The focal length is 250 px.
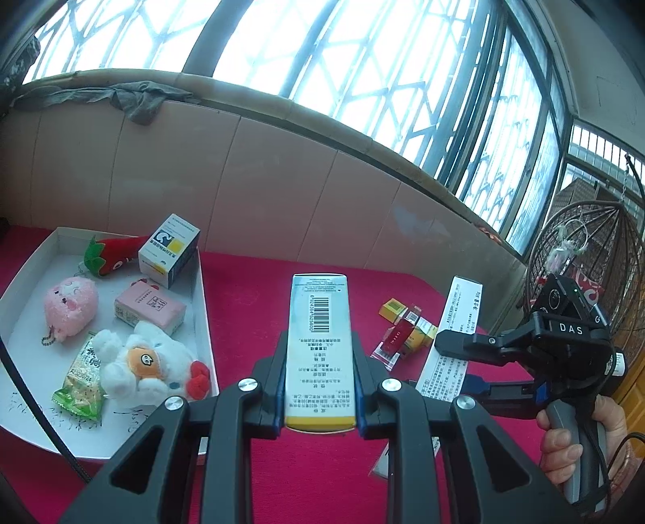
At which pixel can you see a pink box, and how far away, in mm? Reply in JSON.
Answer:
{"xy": [151, 308], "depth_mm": 213}

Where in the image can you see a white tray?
(204,290)

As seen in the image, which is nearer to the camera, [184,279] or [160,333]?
[160,333]

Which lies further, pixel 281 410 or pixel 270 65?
pixel 270 65

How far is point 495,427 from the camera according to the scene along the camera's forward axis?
4.9 cm

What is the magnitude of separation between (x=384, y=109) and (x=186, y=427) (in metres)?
0.863

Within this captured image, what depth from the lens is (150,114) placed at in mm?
246

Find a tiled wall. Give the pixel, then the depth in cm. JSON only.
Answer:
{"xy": [282, 194], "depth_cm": 43.9}

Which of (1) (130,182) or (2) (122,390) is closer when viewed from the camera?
(2) (122,390)

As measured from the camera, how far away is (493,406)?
150mm

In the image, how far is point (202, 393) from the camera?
16.4 cm

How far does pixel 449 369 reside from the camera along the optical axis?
0.133 metres

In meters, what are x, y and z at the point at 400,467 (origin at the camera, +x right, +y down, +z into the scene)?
(0.019, 0.045, 0.042)

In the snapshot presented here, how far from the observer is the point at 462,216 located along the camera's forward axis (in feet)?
2.704

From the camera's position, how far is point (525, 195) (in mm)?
1108

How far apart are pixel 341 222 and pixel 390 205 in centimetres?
14.0

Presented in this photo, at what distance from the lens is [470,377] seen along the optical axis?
0.526 ft

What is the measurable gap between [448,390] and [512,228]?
74.74 inches

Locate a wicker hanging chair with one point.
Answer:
(586, 253)

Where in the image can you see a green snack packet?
(81,379)

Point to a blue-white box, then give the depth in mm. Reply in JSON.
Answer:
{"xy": [169, 250], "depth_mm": 267}

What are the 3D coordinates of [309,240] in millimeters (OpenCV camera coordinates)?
(-20, -69, 520)

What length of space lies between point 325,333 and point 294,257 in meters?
0.438
